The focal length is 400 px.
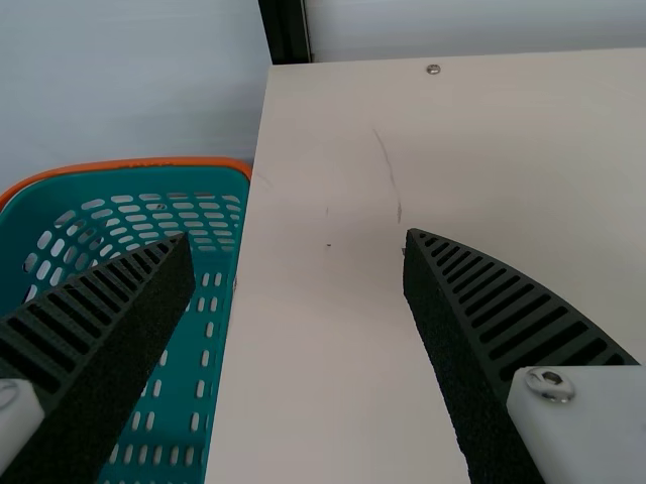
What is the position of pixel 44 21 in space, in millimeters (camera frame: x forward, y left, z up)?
(434, 309, 238)

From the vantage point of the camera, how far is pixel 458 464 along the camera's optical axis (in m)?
0.23

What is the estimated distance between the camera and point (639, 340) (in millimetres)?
257

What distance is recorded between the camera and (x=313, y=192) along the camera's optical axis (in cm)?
33.2

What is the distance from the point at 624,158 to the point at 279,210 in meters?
0.29

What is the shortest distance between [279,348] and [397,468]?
0.342 feet

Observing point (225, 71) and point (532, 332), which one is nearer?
point (532, 332)

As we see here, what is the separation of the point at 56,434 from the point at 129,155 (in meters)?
0.63

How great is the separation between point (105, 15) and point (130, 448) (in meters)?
0.49

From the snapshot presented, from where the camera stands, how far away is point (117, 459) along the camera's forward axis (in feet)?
1.47

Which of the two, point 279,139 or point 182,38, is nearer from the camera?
point 279,139

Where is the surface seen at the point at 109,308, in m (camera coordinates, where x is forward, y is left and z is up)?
(0.094, 0.051, -0.017)

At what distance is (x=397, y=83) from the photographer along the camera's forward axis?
1.265ft

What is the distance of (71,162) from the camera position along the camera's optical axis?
0.64m

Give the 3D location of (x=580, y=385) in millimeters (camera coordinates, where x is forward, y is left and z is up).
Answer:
(63, -42, -24)

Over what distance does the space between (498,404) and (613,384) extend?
18mm

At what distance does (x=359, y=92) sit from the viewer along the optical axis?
15.11 inches

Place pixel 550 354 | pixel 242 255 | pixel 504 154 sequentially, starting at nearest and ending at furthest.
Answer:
pixel 550 354, pixel 242 255, pixel 504 154

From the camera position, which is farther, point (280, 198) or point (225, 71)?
point (225, 71)

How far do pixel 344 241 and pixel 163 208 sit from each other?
27.6 cm

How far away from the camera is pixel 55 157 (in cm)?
63.2

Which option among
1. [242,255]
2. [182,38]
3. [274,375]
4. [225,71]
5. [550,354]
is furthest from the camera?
[225,71]

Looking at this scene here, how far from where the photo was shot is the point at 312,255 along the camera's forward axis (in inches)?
11.99
